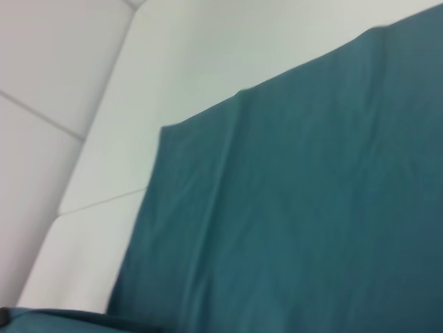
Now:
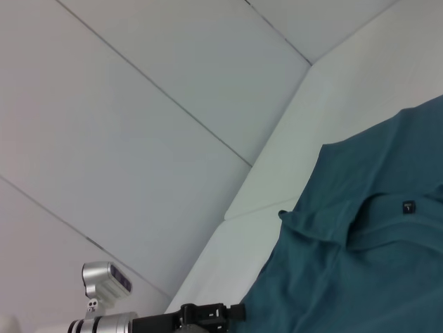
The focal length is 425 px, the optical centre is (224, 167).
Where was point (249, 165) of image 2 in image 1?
[82, 140]
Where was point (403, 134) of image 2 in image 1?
[245, 123]
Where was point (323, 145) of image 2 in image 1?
[162, 127]
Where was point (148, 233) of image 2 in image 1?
out of view
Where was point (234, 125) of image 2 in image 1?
[53, 95]
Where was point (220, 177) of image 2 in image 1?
[47, 161]
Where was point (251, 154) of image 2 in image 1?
[82, 124]
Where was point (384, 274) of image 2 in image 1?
[246, 306]
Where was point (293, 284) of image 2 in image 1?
[150, 311]
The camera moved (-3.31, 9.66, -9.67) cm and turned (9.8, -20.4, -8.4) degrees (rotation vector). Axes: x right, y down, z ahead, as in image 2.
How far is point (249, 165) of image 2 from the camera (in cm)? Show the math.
Match in image 1: (82, 140)
Lens distortion: small
With the camera's turn undone = (82, 140) rotated by (-9.8, 20.4, 8.4) degrees = (238, 204)
Parallax in y = 204 - 165 = 39 px
Pixels from centre = 204 - 167 = 37 px
Depth = (focal length · move down - pixels from centre · move ahead) / parallax = (425 · 9.66 - 37 · (-9.67)) / 39 = (4105.5 - (-357.79)) / 39 = 4463.29 / 39 = 114.4 cm
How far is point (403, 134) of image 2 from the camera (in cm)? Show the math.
Match in image 1: (245, 123)
Lens distortion: small
With the camera's turn undone = (245, 123) rotated by (-9.8, 20.4, 8.4) degrees = (407, 212)
Parallax in y = 212 - 134 = 78 px
Pixels from centre = 212 - 167 = 45 px
Depth = (focal length · move down - pixels from centre · move ahead) / parallax = (425 · 9.66 - 45 · (-9.67)) / 78 = (4105.5 - (-435.15)) / 78 = 4540.65 / 78 = 58.2 cm
